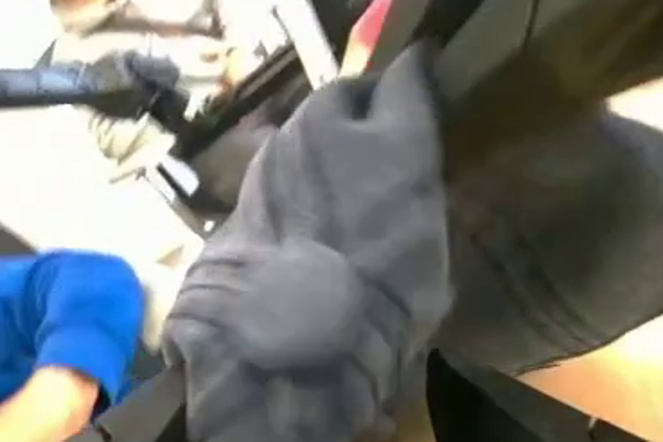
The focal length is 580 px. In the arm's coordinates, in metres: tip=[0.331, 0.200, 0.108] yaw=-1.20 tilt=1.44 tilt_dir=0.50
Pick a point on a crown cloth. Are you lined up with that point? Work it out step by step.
Crown cloth: pixel (284, 394)
Going straight down, the gripper lands at: (327, 368)
Gap right in the image ≈ 0.004 m
Gap up in the image ≈ -0.022 m
Image right, in the arm's axes = (cos(yaw), sin(yaw)) = (cos(-1.20), sin(-1.20)) = (0.362, -0.932)
Image up, in the arm's axes = (-sin(yaw), cos(yaw)) = (0.932, 0.362)
Move = gap right * image right + gap up * image up = 0.004 * (0.362, -0.932) + (-0.022) * (0.932, 0.362) = (-0.019, -0.012) m
Target = tip + move = (0.331, 0.200) + (-0.019, -0.012) = (0.312, 0.188) m
Length of the move = sqrt((-0.019)^2 + (-0.012)^2) = 0.022 m
Lined up (within 0.02 m)? 0.022 >= 0.02, so no
